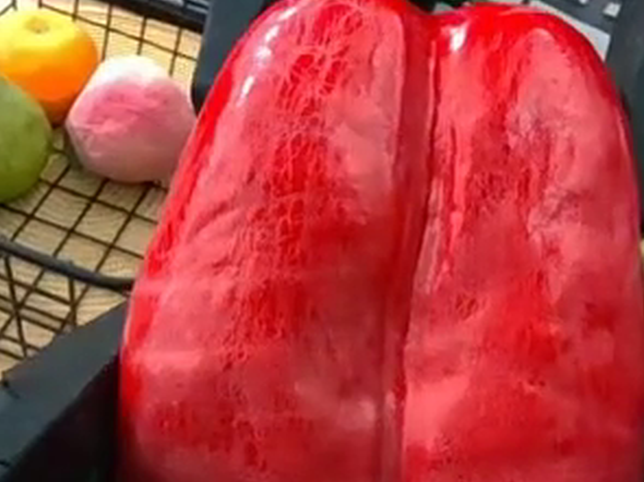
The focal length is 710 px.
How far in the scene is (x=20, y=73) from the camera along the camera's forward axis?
0.406 meters

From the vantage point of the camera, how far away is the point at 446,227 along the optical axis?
0.262ft

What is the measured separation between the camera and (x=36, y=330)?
1.174 feet

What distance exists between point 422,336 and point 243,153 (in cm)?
2.9

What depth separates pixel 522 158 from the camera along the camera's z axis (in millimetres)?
82

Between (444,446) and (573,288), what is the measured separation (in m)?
0.022

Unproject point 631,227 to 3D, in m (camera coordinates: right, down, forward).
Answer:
(0.037, -0.002, 0.085)

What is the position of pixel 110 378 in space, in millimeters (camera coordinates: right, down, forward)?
(-23, 15, 77)

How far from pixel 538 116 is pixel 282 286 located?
0.036m

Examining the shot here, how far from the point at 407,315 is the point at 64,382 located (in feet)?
0.120

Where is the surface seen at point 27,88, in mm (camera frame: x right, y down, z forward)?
(-174, -90, 407)

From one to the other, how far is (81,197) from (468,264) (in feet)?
1.235

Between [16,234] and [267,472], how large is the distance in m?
0.354

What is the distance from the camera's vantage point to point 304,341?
0.245 ft

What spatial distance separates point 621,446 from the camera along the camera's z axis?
7.5 centimetres

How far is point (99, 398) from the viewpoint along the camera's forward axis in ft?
0.244

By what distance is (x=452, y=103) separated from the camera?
0.084 metres

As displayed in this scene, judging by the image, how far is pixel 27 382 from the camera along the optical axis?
0.073m
